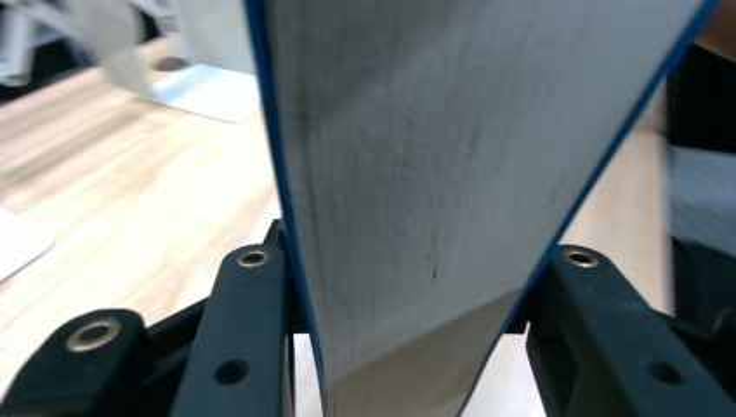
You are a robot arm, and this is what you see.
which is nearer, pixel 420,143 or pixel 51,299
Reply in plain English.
Of pixel 420,143 and pixel 51,299, the lower depth value goes to pixel 420,143.
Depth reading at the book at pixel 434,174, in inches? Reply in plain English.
The range from the camera to the book at pixel 434,174 is 2.0 inches.
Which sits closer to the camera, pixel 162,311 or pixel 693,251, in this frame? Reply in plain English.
Comparing pixel 162,311 with pixel 693,251, the nearer to the camera is pixel 162,311.
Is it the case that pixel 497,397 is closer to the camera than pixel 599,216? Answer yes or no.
Yes.
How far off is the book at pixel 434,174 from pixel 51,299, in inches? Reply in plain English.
Measured in 3D, the distance from pixel 51,299 to the book at pixel 434,174 is 10.4 inches.
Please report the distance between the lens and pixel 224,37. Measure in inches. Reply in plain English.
Looking through the camera, pixel 224,37 is about 15.8 inches away.
